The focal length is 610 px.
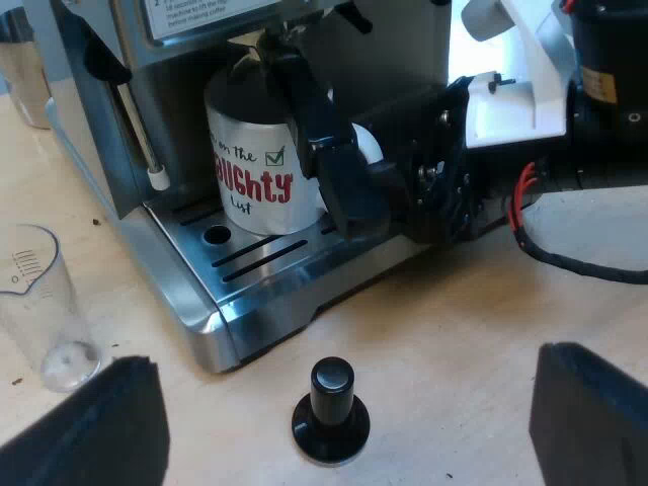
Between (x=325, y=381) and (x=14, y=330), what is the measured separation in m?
0.180

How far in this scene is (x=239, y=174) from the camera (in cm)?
39.2

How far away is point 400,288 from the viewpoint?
47.4 centimetres

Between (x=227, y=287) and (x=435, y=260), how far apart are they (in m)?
0.180

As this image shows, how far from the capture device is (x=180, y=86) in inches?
15.61

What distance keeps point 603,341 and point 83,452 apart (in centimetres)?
42.8

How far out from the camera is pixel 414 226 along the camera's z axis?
1.111 feet

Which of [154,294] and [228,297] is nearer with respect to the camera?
[228,297]

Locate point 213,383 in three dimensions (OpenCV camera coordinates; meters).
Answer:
(-0.080, 0.084, 0.416)

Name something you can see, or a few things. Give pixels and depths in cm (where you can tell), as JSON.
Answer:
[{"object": "measuring glass", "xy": [41, 304]}, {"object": "white mug", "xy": [253, 172], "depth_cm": 38.6}, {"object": "espresso machine", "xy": [91, 122], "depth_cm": 39.3}, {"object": "table", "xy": [456, 334], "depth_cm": 44.6}, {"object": "black-knobbed tamper", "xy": [330, 410], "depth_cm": 35.5}]

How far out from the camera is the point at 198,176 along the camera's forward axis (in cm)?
45.5

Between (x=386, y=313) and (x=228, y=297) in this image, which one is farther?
(x=386, y=313)

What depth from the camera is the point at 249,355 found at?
16.94 inches

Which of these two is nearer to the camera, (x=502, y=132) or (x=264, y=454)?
(x=502, y=132)

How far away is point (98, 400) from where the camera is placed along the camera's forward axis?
0.314ft

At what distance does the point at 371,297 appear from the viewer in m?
0.468

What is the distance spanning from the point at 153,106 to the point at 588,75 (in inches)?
10.08

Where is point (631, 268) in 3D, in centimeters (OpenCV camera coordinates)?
(23.8, 0.8, 49.4)
